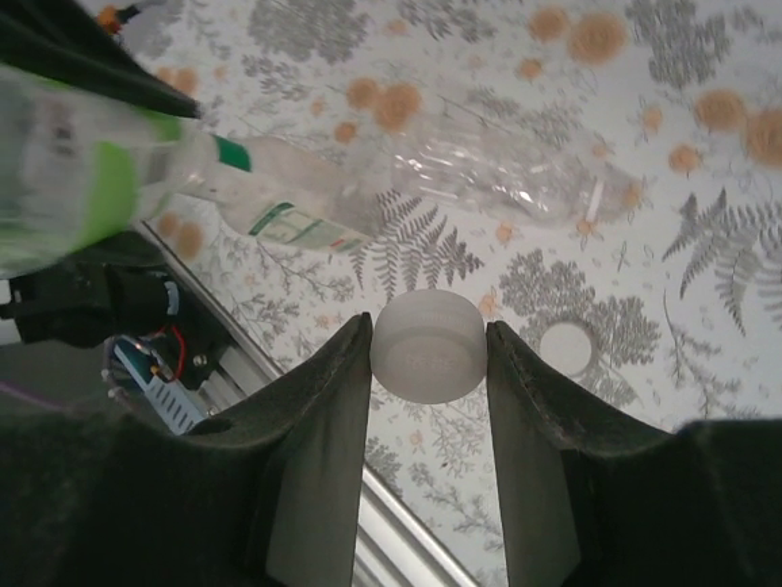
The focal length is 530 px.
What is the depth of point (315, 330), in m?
0.475
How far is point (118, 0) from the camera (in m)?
0.651
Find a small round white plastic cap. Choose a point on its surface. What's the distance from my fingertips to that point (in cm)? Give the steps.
Where the fingertips would meet: pixel (429, 328), depth ≈ 14.9 cm
Small round white plastic cap: pixel (428, 350), depth ≈ 13.9 cm
Ahead = object depth - fingertip depth = 13.9 - 14.9 = -1.0 cm
Right of the fingertips ≈ 0.0 cm
Down from the fingertips ≈ 0.4 cm
Distance = sqrt(ahead^2 + right^2 + down^2) = sqrt((-1.0)^2 + 0.0^2 + 0.4^2) = 1.1 cm
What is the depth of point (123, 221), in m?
0.166
